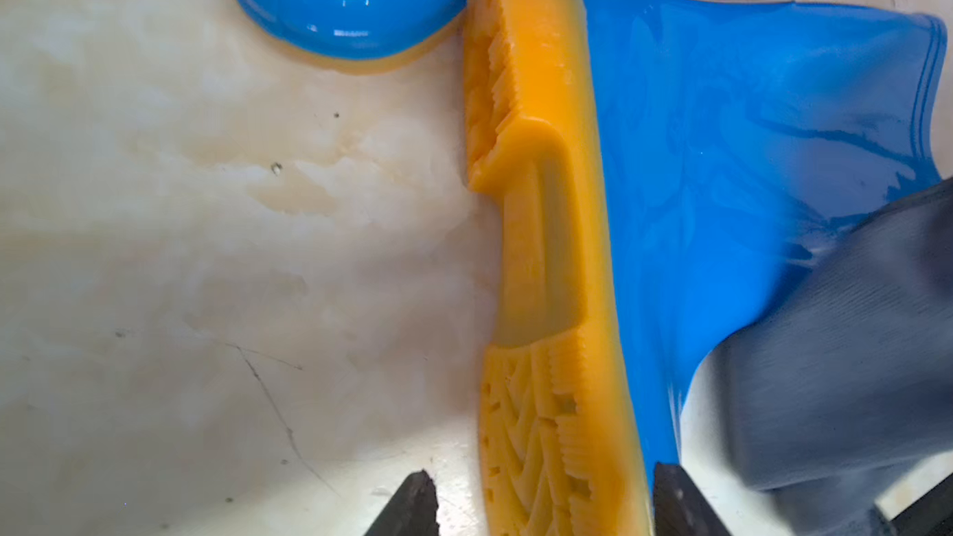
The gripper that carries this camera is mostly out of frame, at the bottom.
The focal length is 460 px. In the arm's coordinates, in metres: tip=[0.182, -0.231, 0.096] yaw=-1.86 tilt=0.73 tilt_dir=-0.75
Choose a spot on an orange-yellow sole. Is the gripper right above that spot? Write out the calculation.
Orange-yellow sole: pixel (566, 500)
Going straight down, the gripper lands at: (454, 421)
Error right in the picture ≈ 0.016 m
Error up in the picture ≈ -0.008 m
Picture right, in the arm's axes = (cos(yaw), sin(yaw)) = (cos(-1.86), sin(-1.86)) = (-0.285, -0.958)
Picture up, in the arm's axes = (-sin(yaw), cos(yaw)) = (0.958, -0.285)
Move = error right × picture right + error up × picture up = 0.016 × (-0.285, -0.958) + (-0.008) × (0.958, -0.285) = (-0.012, -0.013) m
Target = tip + move = (0.182, -0.231) + (-0.012, -0.013) = (0.170, -0.244) m
Length of the move = √((-0.012)² + (-0.013)²) = 0.018 m
Lined up (within 0.02 m)? 0.018 < 0.02, so yes
